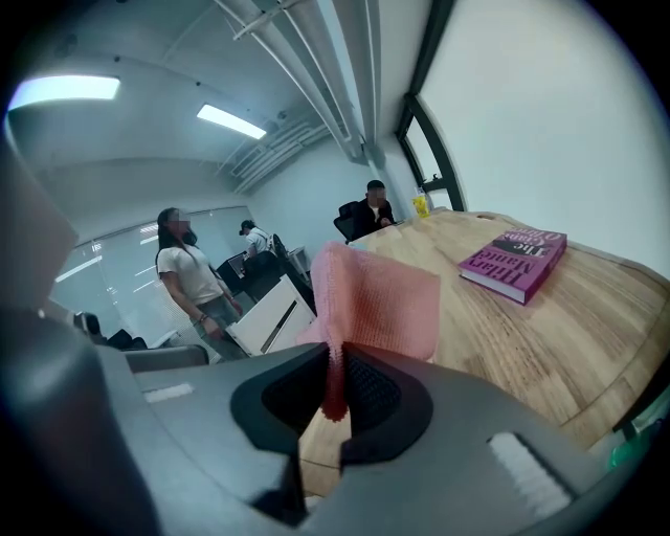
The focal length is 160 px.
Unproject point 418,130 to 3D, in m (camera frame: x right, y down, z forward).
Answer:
(0.857, -1.436, 1.268)

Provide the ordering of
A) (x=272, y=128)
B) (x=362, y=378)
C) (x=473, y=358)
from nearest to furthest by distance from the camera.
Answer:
(x=362, y=378) < (x=473, y=358) < (x=272, y=128)

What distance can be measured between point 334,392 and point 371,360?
0.043 meters

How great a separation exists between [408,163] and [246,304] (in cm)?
343.6

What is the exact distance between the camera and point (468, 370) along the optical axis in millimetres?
140

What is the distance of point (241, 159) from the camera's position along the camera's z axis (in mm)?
2721

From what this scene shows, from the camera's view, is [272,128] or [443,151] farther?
[272,128]

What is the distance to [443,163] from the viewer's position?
42.70 inches

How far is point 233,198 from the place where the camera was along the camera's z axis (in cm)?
322.5

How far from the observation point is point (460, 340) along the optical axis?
18.4 centimetres

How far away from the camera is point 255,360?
68mm

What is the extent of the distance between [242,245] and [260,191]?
149.3 cm

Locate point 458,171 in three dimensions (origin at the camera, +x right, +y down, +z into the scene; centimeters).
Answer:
(102.0, -79.6, 102.9)

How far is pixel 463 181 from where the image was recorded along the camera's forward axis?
1.025 m

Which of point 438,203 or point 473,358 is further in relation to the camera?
point 438,203

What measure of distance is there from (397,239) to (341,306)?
30.83 inches

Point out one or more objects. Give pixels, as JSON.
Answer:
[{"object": "cloth", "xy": [366, 298]}]

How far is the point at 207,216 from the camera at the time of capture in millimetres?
2521
